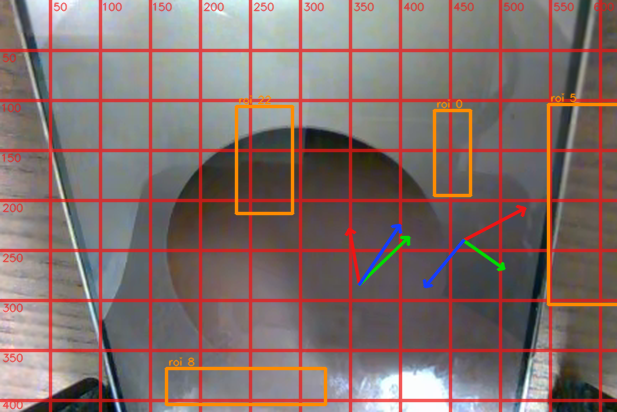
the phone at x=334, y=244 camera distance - 3 inches
